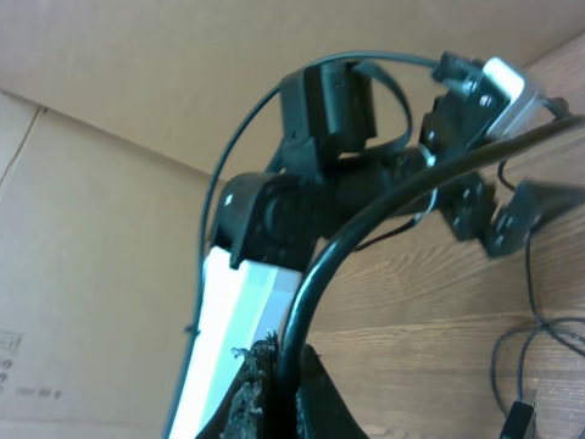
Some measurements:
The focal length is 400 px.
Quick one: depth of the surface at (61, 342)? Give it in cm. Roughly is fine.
84 centimeters
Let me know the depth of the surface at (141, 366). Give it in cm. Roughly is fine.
91 centimeters
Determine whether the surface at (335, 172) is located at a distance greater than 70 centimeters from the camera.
nope
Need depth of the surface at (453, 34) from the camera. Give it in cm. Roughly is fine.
58 centimeters
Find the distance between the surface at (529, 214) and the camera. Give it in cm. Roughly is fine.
28 centimeters
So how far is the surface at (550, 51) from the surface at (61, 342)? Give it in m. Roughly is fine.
1.05 meters
